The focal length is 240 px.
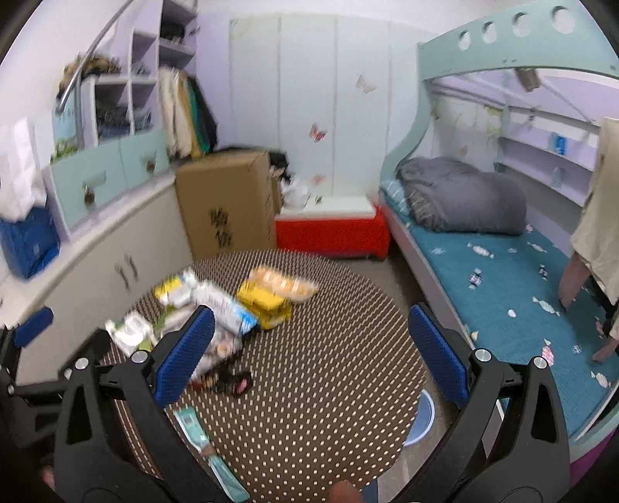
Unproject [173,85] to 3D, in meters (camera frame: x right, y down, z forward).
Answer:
(-0.769, -0.853, 0.961)

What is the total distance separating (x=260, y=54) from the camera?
4.245 feet

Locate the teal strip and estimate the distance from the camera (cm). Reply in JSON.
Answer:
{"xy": [194, 426], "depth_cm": 20.8}

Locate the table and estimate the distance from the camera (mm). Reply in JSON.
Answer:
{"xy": [329, 387], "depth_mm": 282}

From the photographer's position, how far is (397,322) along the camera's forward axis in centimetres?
37.7

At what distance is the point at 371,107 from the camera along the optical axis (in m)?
1.496

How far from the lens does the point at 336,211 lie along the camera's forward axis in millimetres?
1589

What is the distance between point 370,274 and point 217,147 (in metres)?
1.412

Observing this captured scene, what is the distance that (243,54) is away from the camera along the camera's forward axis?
1284 millimetres

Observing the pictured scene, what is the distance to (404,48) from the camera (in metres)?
1.234

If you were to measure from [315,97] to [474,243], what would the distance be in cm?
140.2

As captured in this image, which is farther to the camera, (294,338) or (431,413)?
(431,413)

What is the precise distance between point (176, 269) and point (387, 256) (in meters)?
1.455

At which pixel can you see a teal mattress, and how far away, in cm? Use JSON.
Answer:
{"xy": [503, 278], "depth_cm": 83.2}

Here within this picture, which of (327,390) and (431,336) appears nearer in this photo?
(431,336)

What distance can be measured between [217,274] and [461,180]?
1.434 metres

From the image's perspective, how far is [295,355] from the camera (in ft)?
1.094

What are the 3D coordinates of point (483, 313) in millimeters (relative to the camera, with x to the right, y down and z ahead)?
(643, 280, 682)

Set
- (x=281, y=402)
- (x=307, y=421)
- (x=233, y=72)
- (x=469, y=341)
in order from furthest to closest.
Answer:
(x=233, y=72) → (x=469, y=341) → (x=281, y=402) → (x=307, y=421)

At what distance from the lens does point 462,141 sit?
1.556 m
